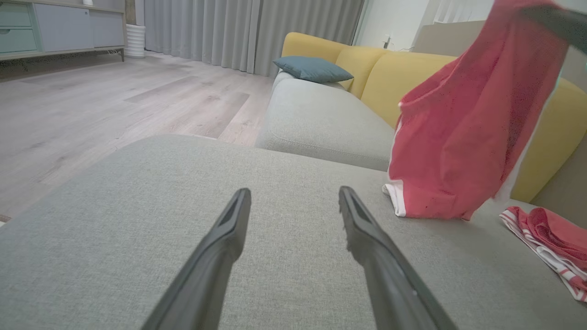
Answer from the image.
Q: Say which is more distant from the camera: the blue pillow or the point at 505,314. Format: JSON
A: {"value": "blue pillow"}
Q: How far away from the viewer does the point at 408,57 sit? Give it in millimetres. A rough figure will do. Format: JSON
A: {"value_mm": 1132}
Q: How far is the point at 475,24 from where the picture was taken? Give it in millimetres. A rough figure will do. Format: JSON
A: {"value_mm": 1078}
